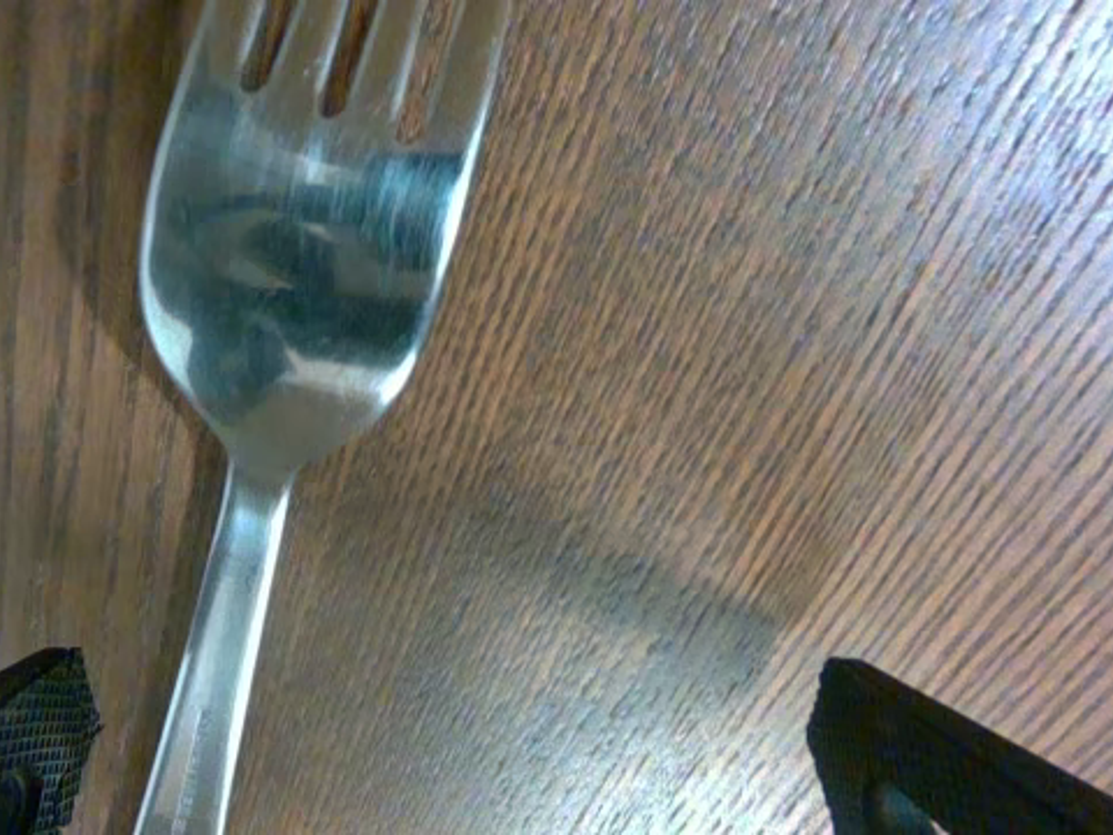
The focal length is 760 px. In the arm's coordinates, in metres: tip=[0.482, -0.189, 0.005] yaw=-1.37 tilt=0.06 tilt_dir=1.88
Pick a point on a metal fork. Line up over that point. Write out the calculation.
Metal fork: pixel (304, 209)
Spot straight below the gripper: (449, 632)
Offset right in the image ~ -0.015 m
Offset up in the image ~ 0.057 m
Image right, in the arm's axes = (cos(yaw), sin(yaw)) = (cos(-1.37), sin(-1.37)) = (0.199, -0.980)
Image up, in the arm's axes = (-sin(yaw), cos(yaw)) = (0.980, 0.199)
Move = offset right * image right + offset up * image up = -0.015 * (0.199, -0.980) + 0.057 * (0.980, 0.199) = (0.053, 0.026) m
Target = tip + move = (0.482, -0.189) + (0.053, 0.026) = (0.535, -0.163) m
Distance to move = sqrt(0.053**2 + 0.026**2) = 0.059 m
Lined up to begin with (within 0.02 m)? 0.059 >= 0.02, so no
